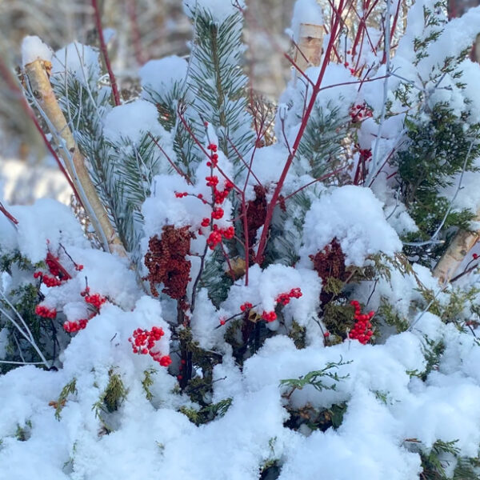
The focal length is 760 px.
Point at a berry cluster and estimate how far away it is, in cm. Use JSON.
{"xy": [217, 202], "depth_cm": 96.9}
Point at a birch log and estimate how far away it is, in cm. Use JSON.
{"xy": [71, 154], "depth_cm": 110.5}
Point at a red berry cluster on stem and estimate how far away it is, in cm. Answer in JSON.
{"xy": [84, 322], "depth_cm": 101.2}
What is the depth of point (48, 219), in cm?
109.5
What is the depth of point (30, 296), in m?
1.06
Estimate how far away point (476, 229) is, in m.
1.09
